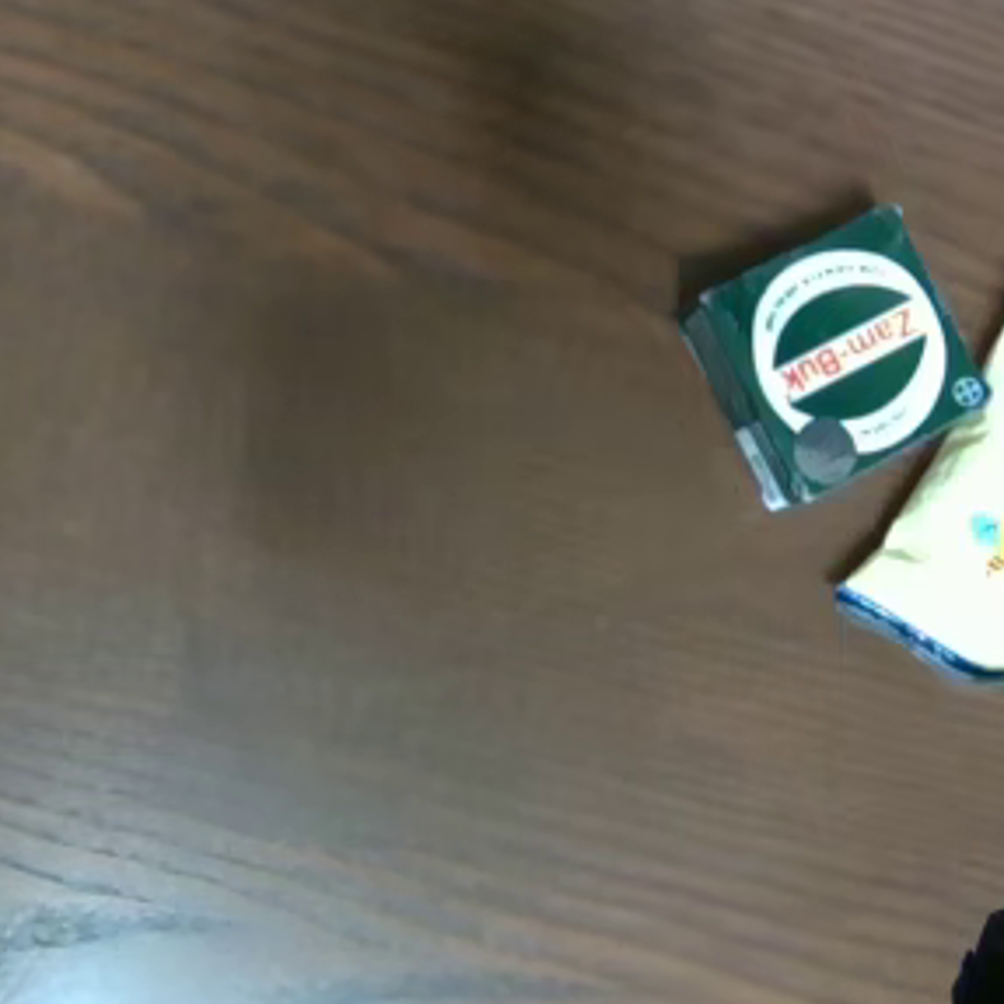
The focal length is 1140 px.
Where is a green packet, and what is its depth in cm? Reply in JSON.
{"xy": [830, 348], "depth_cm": 30.6}
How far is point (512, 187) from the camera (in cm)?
32.4
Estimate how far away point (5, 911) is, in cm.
29.6
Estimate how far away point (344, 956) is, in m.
0.305
